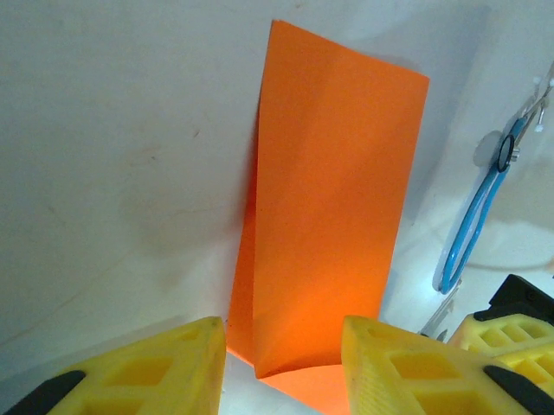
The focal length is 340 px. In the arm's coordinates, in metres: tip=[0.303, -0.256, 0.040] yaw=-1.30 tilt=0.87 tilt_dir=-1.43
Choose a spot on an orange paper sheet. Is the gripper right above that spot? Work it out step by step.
Orange paper sheet: at (339, 120)
Going straight down, the gripper lands at: (231, 297)
Error right in the picture ≈ 0.052 m
Error up in the picture ≈ 0.044 m
Picture right, in the arm's axes = (cos(yaw), sin(yaw)) = (cos(-1.30), sin(-1.30)) = (0.267, -0.964)
Picture up, in the arm's axes = (-sin(yaw), cos(yaw)) = (0.964, 0.267)
Move = error right × picture right + error up × picture up = 0.052 × (0.267, -0.964) + 0.044 × (0.964, 0.267) = (0.056, -0.038) m
New position = tip + move = (0.303, -0.256) + (0.056, -0.038) = (0.359, -0.294) m
Distance to move = √(0.056² + (-0.038)²) = 0.068 m
Lined up (within 0.02 m)? 0.068 ≥ 0.02, so no
